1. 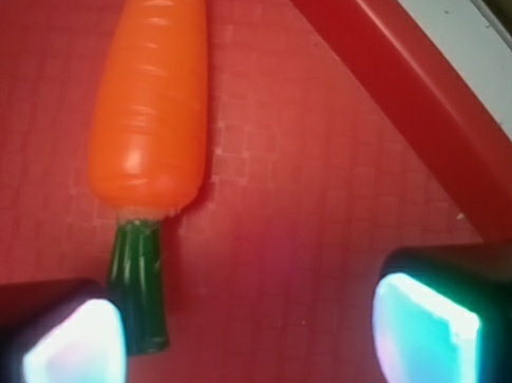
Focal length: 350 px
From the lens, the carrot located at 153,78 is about 3.7 inches away.
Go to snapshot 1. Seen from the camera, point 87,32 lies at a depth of 4.3 inches.
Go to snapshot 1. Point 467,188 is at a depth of 4.4 inches.
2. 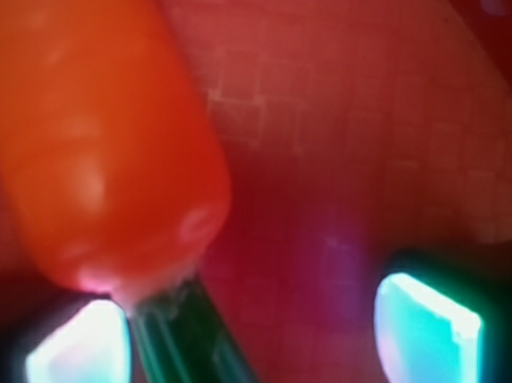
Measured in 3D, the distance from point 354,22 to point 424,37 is 0.8 inches.
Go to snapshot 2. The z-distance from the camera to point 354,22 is 3.4 inches.
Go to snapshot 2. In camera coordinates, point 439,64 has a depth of 3.5 inches.
